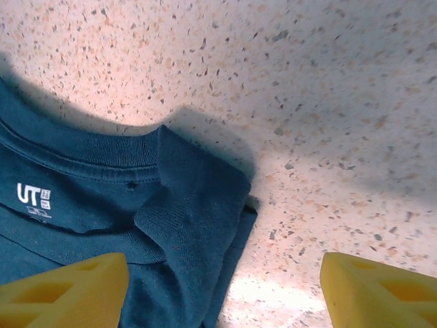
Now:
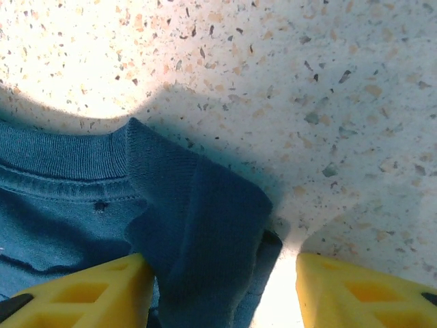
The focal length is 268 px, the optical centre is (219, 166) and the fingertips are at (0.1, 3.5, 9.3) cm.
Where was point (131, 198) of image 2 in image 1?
[155, 180]
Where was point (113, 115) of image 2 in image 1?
[143, 123]
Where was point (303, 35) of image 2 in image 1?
[274, 81]
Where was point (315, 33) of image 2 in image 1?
[281, 80]
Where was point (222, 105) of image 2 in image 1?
[222, 120]
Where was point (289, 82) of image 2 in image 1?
[265, 108]
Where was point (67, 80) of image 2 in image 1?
[110, 96]
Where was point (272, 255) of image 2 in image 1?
[250, 221]
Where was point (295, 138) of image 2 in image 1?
[268, 144]
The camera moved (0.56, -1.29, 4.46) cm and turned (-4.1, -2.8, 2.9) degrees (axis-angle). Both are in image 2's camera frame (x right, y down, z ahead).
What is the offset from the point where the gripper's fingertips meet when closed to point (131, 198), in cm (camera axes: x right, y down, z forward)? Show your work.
In image 1: (155, 180)
Lens distortion: small
Without the rotation = (155, 180) rotated by (4.1, 2.8, -2.9) degrees = (169, 164)
Disparity in x = 169 - 131 = 38 px
Pixels from centre = 169 - 219 = -50 px
Depth = (focal length * move right - pixels from centre * move ahead) / disparity = (268 * 0.56 - (-50) * 4.46) / 38 = (150.08 - (-223)) / 38 = 373.08 / 38 = 9.8 cm
Right of the camera = (x - centre x) * depth / focal length = (131 - 219) * 9.8 / 268 = -3.2 cm
Down from the camera = (y - centre y) * depth / focal length = (198 - 166) * 9.8 / 268 = 1.2 cm
From the fingertips = (right, down, depth) - fingertips = (-3.2, 1.2, 9.8) - (0.1, 3.5, 9.3) = (-3.3, -2.3, 0.5) cm
Would closing now pinch that exact spot? no
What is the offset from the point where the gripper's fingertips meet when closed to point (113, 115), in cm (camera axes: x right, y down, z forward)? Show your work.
In image 1: (143, 123)
Lens distortion: small
Without the rotation = (143, 123) rotated by (4.1, 2.8, -2.9) degrees = (153, 107)
Disparity in x = 153 - 113 = 40 px
Pixels from centre = 153 - 219 = -66 px
Depth = (focal length * move right - pixels from centre * move ahead) / disparity = (268 * 0.56 - (-66) * 4.46) / 40 = (150.08 - (-294.36)) / 40 = 444.44 / 40 = 11.1 cm
Right of the camera = (x - centre x) * depth / focal length = (113 - 219) * 11.1 / 268 = -4.4 cm
Down from the camera = (y - centre y) * depth / focal length = (115 - 166) * 11.1 / 268 = -2.1 cm
From the fingertips = (right, down, depth) - fingertips = (-4.4, -2.1, 11.1) - (0.1, 3.5, 9.3) = (-4.5, -5.6, 1.8) cm
Would closing now pinch that exact spot? no
